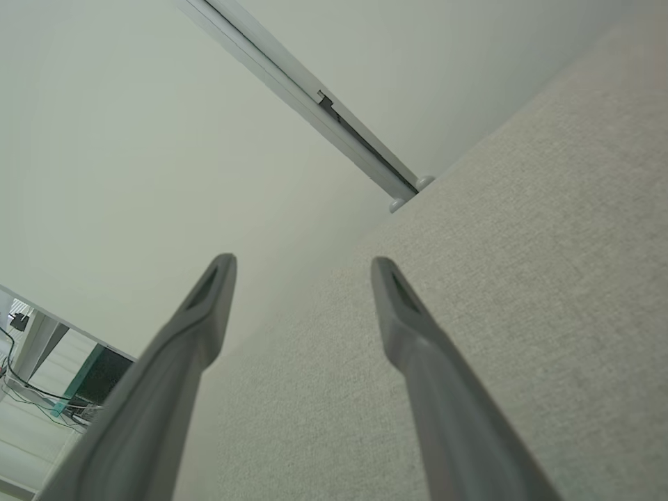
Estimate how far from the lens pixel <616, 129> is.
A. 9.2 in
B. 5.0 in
A
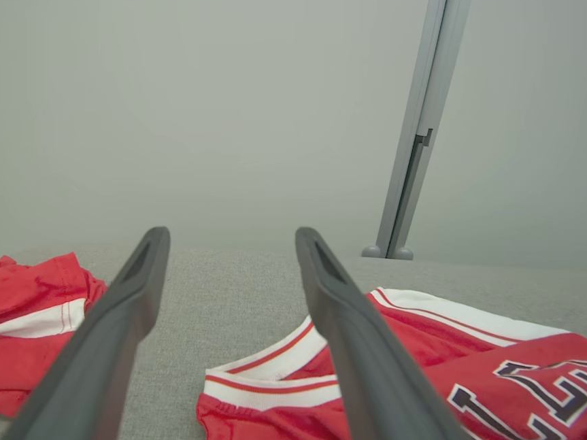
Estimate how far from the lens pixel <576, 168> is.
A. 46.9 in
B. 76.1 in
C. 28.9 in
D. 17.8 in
C
